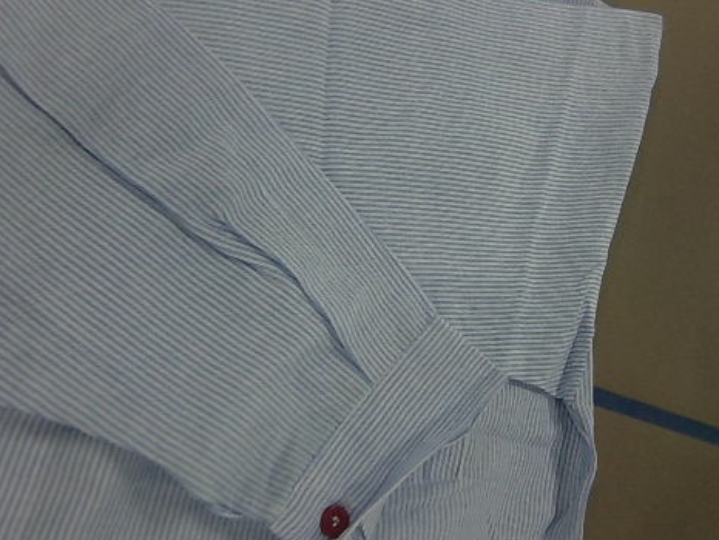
Input: How far from the camera would you say the cuff at (x=374, y=442) is? [mm]
Output: 304
Input: How far from the camera would you say pixel (x=361, y=193) is? [mm]
Output: 321
Input: How far from the camera would you say pixel (x=184, y=176) is? [mm]
Output: 283
Input: How far from the camera would you say pixel (x=84, y=219) is? [mm]
Output: 264
Input: How far from the camera would you say pixel (x=82, y=70) is? [mm]
Output: 271
Input: How far from the camera would you say pixel (x=639, y=324) is? [mm]
Output: 399
Input: What distance separates pixel (x=136, y=71) from the camera? [mm]
Output: 281
